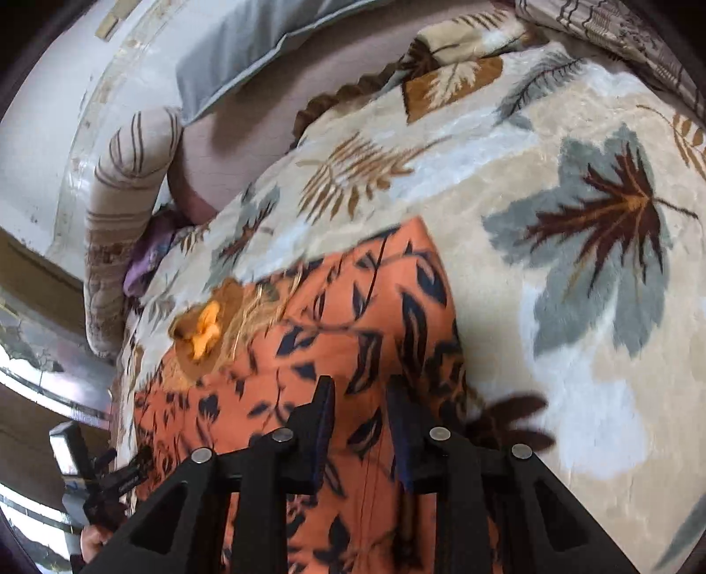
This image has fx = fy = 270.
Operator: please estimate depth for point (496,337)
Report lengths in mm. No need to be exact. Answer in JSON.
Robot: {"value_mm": 117}
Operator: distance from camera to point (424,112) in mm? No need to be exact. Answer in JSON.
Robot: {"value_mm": 229}
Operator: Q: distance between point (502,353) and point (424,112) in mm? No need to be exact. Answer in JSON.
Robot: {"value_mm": 261}
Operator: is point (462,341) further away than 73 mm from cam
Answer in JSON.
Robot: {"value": true}
